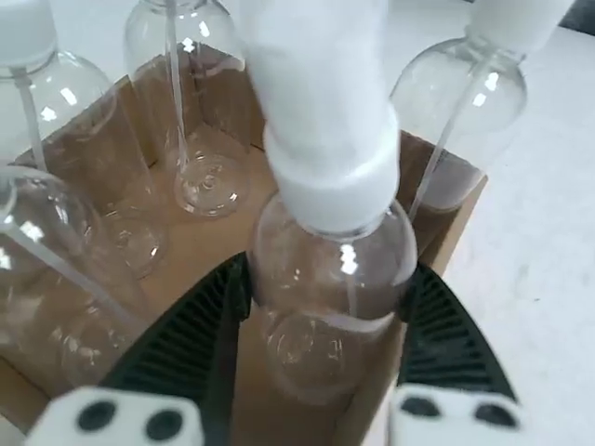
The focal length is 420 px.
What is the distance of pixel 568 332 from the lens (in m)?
0.193

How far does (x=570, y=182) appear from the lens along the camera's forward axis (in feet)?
0.815

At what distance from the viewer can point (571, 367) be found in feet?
0.604

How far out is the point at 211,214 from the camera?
22.0 centimetres

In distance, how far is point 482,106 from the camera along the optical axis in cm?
13.0

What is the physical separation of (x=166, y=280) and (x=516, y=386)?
0.163 meters

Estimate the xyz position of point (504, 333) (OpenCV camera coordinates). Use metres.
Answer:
(0.090, 0.050, 0.192)

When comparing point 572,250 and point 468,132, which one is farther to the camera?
point 572,250

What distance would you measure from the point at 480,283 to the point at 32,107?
7.67 inches

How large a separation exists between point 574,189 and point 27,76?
10.54 inches

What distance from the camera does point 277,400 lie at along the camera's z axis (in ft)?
0.579

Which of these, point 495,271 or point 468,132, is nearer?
point 468,132

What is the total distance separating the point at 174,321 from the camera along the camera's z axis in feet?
0.330

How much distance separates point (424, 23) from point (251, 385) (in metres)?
0.305

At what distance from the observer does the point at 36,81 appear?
11.7cm

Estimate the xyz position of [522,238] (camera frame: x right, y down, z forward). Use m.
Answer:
(0.115, 0.008, 0.223)

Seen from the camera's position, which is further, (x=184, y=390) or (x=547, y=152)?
(x=547, y=152)

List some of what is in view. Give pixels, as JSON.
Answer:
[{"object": "held bottle", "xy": [315, 348]}]
